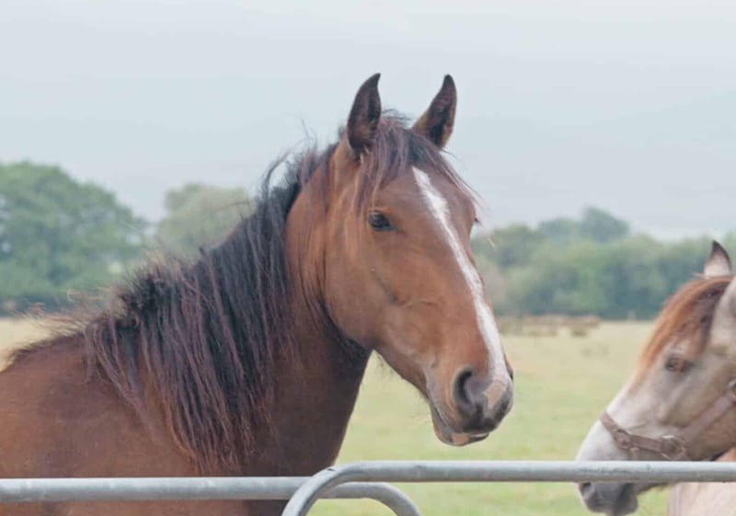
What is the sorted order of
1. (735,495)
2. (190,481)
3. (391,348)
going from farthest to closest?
1. (735,495)
2. (391,348)
3. (190,481)

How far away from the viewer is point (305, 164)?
23.9ft

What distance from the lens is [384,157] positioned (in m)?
6.71

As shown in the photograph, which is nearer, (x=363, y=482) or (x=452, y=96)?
(x=363, y=482)

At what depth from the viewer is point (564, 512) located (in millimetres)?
18625

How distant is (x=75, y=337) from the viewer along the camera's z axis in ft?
22.8

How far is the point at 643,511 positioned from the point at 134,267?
10501 millimetres

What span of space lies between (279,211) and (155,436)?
1.02 m

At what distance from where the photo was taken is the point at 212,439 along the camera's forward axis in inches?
258

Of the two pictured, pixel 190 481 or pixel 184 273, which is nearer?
pixel 190 481

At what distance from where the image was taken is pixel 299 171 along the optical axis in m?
7.29

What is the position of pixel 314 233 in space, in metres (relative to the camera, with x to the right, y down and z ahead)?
(-0.17, -0.08, 6.92)

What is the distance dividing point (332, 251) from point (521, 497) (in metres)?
13.5

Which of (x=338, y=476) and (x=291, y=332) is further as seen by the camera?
(x=291, y=332)

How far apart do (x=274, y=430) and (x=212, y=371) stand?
0.84 feet

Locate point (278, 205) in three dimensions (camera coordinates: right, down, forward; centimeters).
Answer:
(-29, -17, 720)

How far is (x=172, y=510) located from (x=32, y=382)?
71 centimetres

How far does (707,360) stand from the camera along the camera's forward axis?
9062mm

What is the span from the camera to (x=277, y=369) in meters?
6.82

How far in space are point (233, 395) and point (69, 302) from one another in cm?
123

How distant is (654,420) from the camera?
9.23m

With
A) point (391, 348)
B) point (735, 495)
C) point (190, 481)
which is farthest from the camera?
point (735, 495)

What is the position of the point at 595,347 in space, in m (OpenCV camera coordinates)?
(7.33, 2.87, 71.75)
